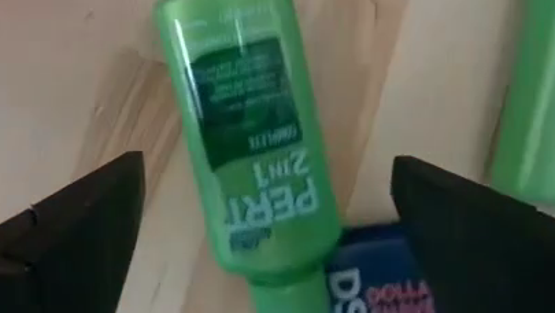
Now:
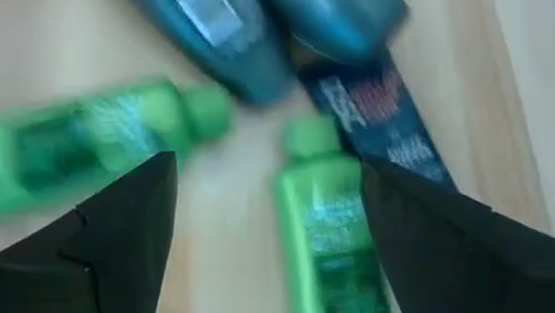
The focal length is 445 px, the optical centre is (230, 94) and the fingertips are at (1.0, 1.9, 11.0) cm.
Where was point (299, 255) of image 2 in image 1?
[551, 48]
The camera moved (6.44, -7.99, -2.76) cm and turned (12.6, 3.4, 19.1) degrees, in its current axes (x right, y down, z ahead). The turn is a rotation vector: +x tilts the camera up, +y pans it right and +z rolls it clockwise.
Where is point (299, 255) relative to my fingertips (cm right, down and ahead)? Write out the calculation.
In image 1: (551, 48)
Lens distortion: small
With the camera's turn undone = (551, 48) rotated by (-12.6, -3.4, -19.1) degrees = (491, 52)
Shift in y = 52 - 255 = -203 px
Pixels from centre = 52 - 94 = -42 px
Depth = (focal length * move down - pixels from centre * move ahead) / shift = (445 * (-7.99) - (-42) * (-2.76)) / (-203) = (-3555.55 - 115.92) / (-203) = -3671.47 / (-203) = 18.1 cm
Right of the camera = (x - centre x) * depth / focal length = (299 - 230) * 18.1 / 445 = 2.8 cm
Down from the camera = (y - centre y) * depth / focal length = (255 - 94) * 18.1 / 445 = 6.5 cm
Offset = (right, down, depth) - fingertips = (2.8, 6.5, 18.1) - (1.0, 1.9, 11.0) = (1.8, 4.6, 7.1) cm
If I closed now, would that point be between the fingertips? no
